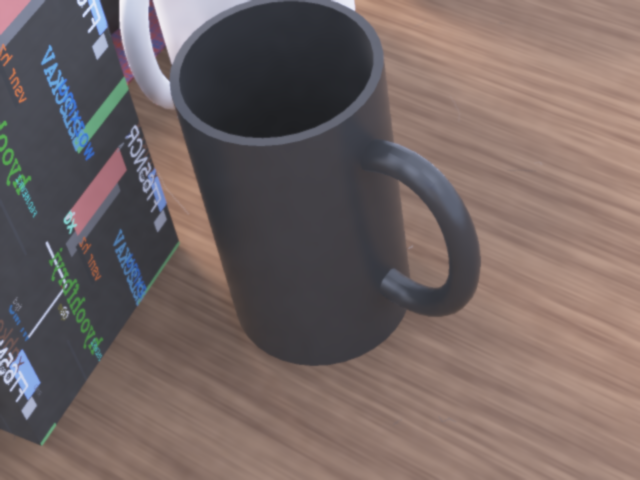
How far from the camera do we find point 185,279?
491mm

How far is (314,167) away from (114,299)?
0.396 ft

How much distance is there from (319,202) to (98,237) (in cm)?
9.3

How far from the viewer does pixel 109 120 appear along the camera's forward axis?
43.3 centimetres

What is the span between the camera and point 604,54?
53.9cm

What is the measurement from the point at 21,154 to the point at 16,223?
2.2 cm

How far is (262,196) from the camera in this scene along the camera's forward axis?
1.280ft

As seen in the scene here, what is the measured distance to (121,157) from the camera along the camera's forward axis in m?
0.45

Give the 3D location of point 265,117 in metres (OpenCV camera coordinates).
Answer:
(-0.019, -0.042, 0.448)

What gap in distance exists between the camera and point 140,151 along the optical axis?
456mm

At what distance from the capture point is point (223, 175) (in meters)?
0.39

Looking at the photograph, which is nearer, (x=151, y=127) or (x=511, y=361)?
(x=511, y=361)

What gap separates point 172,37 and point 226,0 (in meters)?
0.04

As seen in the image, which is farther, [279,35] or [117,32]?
[117,32]

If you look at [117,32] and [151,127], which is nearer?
[151,127]

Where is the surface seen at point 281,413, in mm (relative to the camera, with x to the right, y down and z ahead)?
(-13, 60, 449)

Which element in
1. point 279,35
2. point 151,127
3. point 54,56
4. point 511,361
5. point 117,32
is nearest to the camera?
point 54,56

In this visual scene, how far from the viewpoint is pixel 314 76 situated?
435mm

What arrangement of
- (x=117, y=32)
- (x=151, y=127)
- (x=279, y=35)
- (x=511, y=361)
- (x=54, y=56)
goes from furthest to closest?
(x=117, y=32)
(x=151, y=127)
(x=511, y=361)
(x=279, y=35)
(x=54, y=56)

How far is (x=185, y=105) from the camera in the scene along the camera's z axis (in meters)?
0.39

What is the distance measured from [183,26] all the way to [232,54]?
95 millimetres

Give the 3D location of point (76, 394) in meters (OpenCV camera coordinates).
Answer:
(-0.086, 0.055, 0.463)

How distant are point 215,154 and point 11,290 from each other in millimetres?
82
